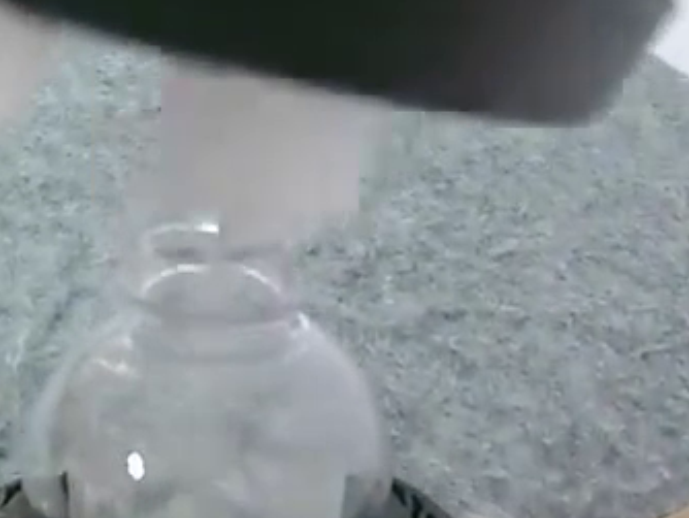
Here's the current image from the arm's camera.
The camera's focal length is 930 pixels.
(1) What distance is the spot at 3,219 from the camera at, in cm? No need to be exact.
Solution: The depth is 27 centimetres.
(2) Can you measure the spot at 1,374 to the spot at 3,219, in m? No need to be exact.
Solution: That's roughly 0.05 metres.
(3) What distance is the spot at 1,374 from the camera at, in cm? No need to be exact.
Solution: Roughly 24 centimetres.
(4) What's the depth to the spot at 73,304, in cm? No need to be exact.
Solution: 25 centimetres, roughly.
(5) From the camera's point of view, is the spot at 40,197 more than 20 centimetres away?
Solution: Yes
